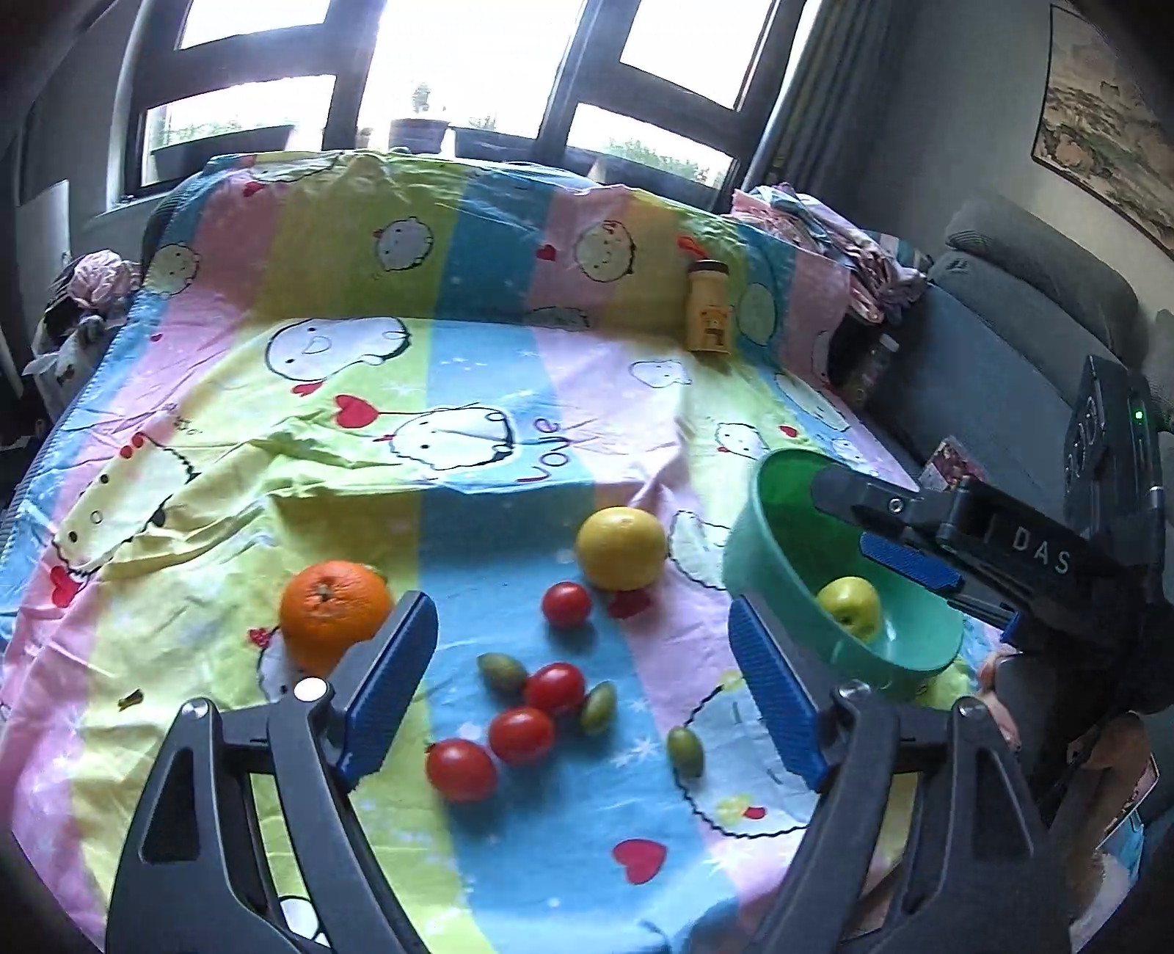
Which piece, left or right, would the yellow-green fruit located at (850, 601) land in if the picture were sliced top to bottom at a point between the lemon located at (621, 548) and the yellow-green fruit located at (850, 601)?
right

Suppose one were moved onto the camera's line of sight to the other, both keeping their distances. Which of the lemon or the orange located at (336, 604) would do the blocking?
the orange

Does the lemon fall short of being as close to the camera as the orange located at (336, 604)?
yes

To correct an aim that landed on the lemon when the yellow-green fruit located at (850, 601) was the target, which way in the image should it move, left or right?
right

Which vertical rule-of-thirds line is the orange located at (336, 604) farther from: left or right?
right

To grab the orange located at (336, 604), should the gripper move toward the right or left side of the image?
left

